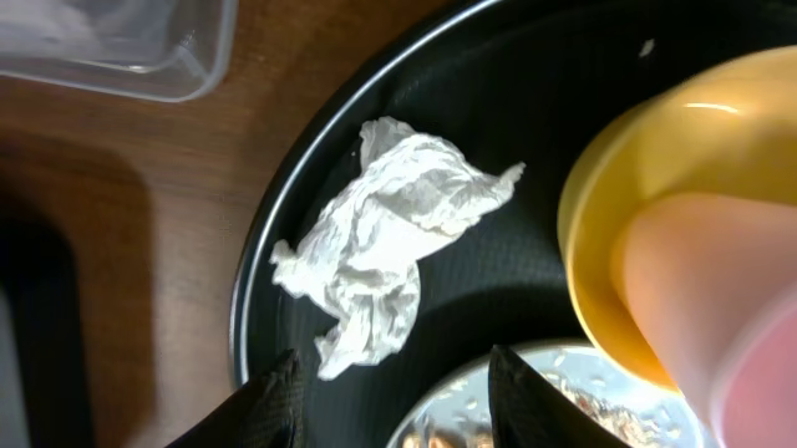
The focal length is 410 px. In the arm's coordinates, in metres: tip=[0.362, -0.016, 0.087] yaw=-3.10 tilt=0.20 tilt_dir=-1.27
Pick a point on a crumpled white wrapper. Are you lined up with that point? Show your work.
Crumpled white wrapper: pixel (392, 243)
Where the gripper would land: (406, 263)
Gap right in the image: about -0.006 m
Gap up in the image: about 0.009 m
Image right, in the arm's axes = (cos(yaw), sin(yaw)) = (cos(-3.10), sin(-3.10)) = (-0.999, -0.042)
Image up, in the arm's axes = (-sin(yaw), cos(yaw)) = (0.042, -0.999)
Move = gap right * image right + gap up * image up = -0.006 * (-0.999, -0.042) + 0.009 * (0.042, -0.999) = (0.006, -0.009) m
New position = tip + move = (0.362, -0.016) + (0.006, -0.009) = (0.368, -0.025) m
Length of the move = sqrt(0.006^2 + (-0.009)^2) = 0.011 m
Lined up (within 0.02 m)? 0.011 < 0.02, so yes
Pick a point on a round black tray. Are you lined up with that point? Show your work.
Round black tray: pixel (523, 86)
Where the gripper would land: (406, 263)
Gap right in the image: about 0.046 m
Gap up in the image: about 0.070 m
Image right, in the arm's axes = (cos(yaw), sin(yaw)) = (cos(-3.10), sin(-3.10)) = (-0.999, -0.042)
Image up, in the arm's axes = (-sin(yaw), cos(yaw)) = (0.042, -0.999)
Move = gap right * image right + gap up * image up = 0.046 * (-0.999, -0.042) + 0.070 * (0.042, -0.999) = (-0.043, -0.072) m
New position = tip + move = (0.362, -0.016) + (-0.043, -0.072) = (0.319, -0.088) m
Length of the move = sqrt((-0.043)^2 + (-0.072)^2) = 0.084 m
Lined up (within 0.02 m)? 0.084 >= 0.02, so no
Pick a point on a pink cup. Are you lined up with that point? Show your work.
Pink cup: pixel (710, 286)
Where the gripper would land: (406, 263)
Gap right in the image: about 0.085 m
Gap up in the image: about 0.013 m, ignoring height (the point only appears below the landing spot because of the viewpoint)
Image right, in the arm's axes = (cos(yaw), sin(yaw)) = (cos(-3.10), sin(-3.10)) = (-0.999, -0.042)
Image up, in the arm's axes = (-sin(yaw), cos(yaw)) = (0.042, -0.999)
Move = gap right * image right + gap up * image up = 0.085 * (-0.999, -0.042) + 0.013 * (0.042, -0.999) = (-0.084, -0.017) m
New position = tip + move = (0.362, -0.016) + (-0.084, -0.017) = (0.278, -0.033) m
Length of the move = sqrt((-0.084)^2 + (-0.017)^2) = 0.086 m
Lined up (within 0.02 m)? 0.086 >= 0.02, so no
